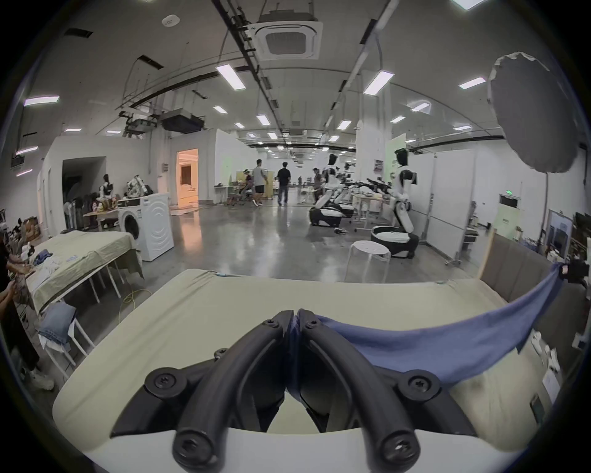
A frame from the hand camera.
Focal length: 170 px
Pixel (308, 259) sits 7.4 ft from the camera.
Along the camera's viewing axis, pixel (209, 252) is 7.6 ft out.
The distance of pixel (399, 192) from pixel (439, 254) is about 4.8 ft.
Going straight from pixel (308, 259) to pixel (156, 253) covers 6.8 ft.
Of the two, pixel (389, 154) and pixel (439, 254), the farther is pixel (389, 154).
